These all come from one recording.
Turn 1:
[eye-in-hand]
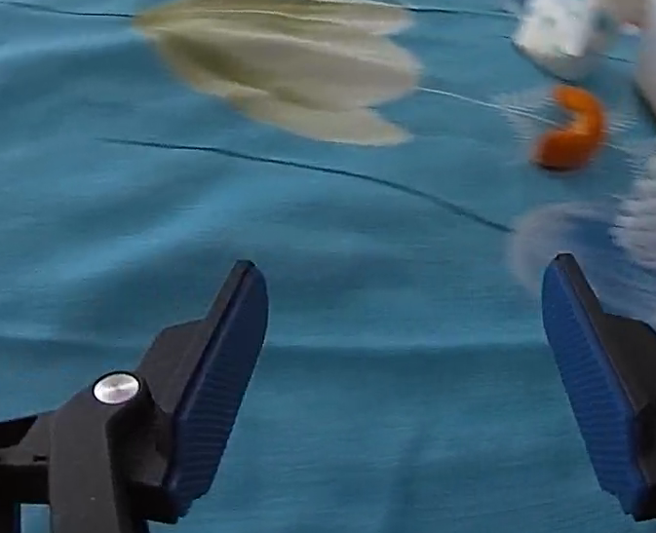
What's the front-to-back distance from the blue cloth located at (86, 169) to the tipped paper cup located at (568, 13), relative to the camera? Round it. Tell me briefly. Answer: Approximately 8 cm.
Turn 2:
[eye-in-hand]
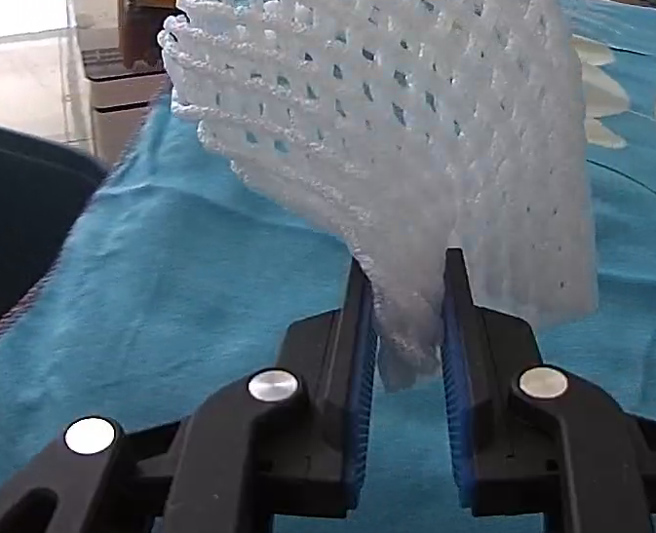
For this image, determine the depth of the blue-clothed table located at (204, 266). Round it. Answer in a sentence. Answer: The depth is 19 cm.
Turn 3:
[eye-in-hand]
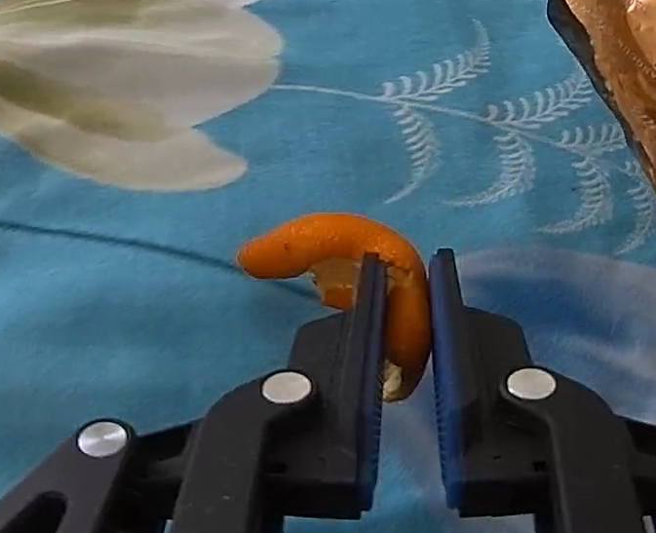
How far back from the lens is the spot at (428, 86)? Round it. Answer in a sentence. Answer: The spot at (428, 86) sits about 21 cm away.
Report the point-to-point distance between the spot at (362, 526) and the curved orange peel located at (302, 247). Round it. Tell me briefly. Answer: Roughly 7 cm.
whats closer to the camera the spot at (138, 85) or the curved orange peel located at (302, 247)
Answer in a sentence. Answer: The curved orange peel located at (302, 247) is in front.
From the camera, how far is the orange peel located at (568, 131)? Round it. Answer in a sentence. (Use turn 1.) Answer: I'd say 24 cm.
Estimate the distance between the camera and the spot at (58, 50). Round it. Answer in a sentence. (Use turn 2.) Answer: I'd say 142 cm.
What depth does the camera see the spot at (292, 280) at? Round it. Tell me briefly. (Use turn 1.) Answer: 18 cm, roughly.
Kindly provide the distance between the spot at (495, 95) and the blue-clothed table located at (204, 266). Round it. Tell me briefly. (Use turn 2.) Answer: Roughly 11 cm.
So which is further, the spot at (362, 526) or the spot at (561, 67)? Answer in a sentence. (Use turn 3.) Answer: That would be the spot at (561, 67).
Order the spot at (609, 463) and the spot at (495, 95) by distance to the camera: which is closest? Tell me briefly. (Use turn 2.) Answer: Going with the spot at (609, 463).
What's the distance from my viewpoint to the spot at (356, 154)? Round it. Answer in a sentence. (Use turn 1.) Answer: It's 22 cm away.
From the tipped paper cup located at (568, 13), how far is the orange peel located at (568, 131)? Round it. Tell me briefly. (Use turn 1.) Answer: Approximately 8 cm.
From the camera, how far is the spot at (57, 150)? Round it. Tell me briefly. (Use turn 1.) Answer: 20 cm from the camera.
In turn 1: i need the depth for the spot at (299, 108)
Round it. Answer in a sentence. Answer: The depth is 24 cm.
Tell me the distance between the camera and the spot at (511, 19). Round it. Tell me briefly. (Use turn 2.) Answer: Looks like 11 cm.
